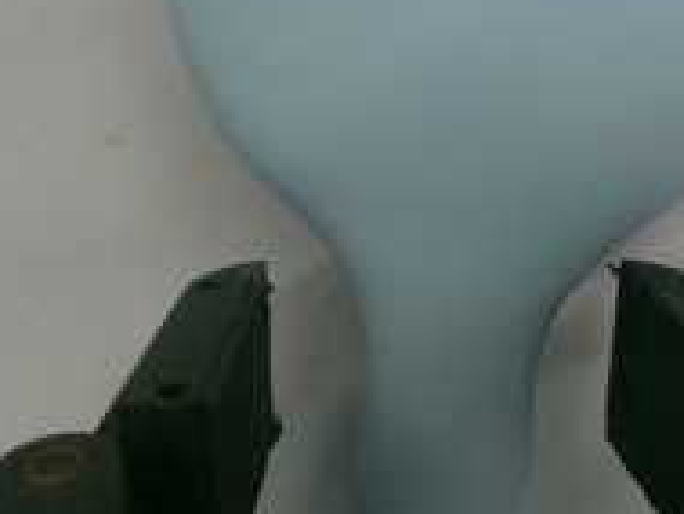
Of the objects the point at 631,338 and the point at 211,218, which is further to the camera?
the point at 211,218

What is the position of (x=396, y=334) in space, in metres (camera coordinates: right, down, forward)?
(0.006, 0.008, 0.085)

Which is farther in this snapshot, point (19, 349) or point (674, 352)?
point (19, 349)

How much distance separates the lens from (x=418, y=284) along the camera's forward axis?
0.084 m

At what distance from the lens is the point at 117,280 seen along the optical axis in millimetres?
124

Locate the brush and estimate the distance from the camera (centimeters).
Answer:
(483,66), 7.8 centimeters

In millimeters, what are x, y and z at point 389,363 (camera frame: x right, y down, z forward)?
(5, 12, 86)

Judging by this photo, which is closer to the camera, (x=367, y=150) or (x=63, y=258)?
(x=367, y=150)

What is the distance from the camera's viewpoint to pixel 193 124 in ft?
0.407

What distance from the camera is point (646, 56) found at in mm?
76

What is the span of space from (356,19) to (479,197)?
0.071ft

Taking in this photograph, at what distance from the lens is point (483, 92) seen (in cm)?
7.8

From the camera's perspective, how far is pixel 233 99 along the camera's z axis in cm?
8.2

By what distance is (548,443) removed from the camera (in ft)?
0.397

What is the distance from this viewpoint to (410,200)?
3.22 inches

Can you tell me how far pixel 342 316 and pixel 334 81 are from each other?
51mm

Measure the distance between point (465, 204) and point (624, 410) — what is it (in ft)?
0.107
